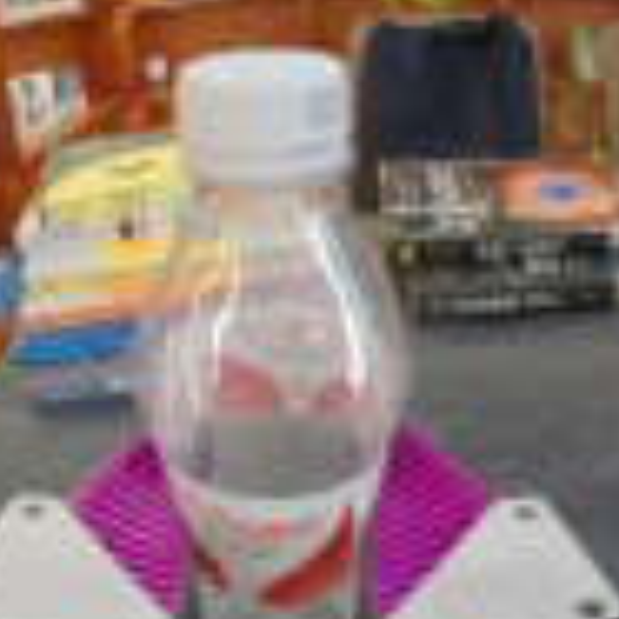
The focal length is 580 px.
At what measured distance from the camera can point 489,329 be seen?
1.312 ft

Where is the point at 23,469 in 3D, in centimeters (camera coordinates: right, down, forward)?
(-16.6, 10.3, 30.9)

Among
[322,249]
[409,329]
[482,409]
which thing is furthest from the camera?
[409,329]

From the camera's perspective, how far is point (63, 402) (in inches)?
14.06

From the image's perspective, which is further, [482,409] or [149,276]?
[149,276]

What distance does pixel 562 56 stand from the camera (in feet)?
7.179

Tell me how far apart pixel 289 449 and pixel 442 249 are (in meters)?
0.351

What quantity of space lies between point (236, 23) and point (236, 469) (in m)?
2.586

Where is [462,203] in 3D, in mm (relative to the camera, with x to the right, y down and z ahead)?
(128, -85, 469)

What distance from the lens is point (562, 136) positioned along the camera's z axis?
88.50 inches

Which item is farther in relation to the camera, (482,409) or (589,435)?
(482,409)

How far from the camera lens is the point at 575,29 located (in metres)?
2.114

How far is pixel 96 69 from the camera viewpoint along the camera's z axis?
240.7 cm

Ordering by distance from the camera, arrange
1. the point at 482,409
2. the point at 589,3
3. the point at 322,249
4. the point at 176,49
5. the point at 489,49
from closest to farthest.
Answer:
1. the point at 322,249
2. the point at 482,409
3. the point at 489,49
4. the point at 589,3
5. the point at 176,49

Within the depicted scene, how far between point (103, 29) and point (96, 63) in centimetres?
16.4

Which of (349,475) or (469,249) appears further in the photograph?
(469,249)

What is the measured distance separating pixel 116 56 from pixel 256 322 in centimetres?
267.9

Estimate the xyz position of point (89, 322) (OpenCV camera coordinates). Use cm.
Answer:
(-14.3, 1.3, 36.6)

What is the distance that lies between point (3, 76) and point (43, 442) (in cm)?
165.2

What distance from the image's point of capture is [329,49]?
2330 mm

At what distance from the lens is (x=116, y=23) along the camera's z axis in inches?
87.47

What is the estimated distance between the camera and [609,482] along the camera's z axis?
10.60 inches

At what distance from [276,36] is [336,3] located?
307 millimetres
